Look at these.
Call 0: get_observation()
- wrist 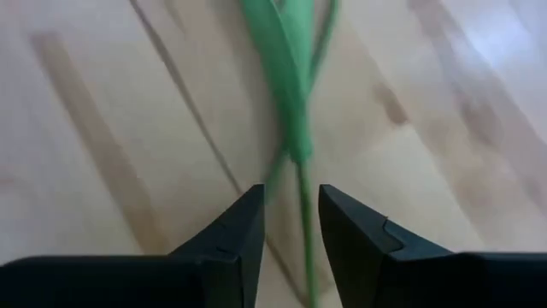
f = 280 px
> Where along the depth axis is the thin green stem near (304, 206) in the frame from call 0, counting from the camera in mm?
~118 millimetres
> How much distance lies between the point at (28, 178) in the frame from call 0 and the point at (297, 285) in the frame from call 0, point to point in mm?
~120 millimetres
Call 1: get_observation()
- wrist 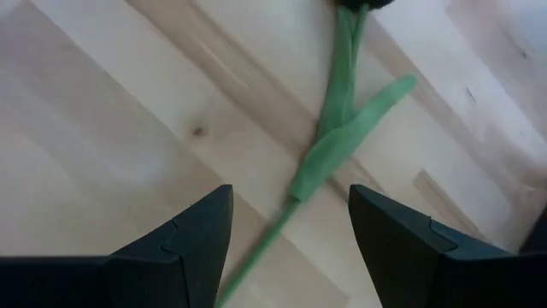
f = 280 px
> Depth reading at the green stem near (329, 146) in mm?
~156 millimetres
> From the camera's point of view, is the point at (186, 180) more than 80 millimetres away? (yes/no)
yes
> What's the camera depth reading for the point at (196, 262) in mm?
~64 millimetres
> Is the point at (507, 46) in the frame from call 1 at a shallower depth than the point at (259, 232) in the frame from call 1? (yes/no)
no
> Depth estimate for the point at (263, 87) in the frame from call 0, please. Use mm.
~129 millimetres
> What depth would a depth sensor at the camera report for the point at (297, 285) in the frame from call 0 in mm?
~120 millimetres
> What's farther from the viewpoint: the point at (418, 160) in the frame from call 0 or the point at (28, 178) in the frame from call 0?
the point at (418, 160) in the frame from call 0
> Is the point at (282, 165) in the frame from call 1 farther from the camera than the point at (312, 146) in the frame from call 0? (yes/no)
yes
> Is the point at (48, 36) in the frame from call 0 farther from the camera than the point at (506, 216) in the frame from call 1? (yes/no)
no
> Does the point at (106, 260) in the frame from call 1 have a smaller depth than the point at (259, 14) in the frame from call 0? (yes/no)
yes
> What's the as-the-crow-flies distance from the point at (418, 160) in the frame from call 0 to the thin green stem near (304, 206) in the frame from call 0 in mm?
~63 millimetres
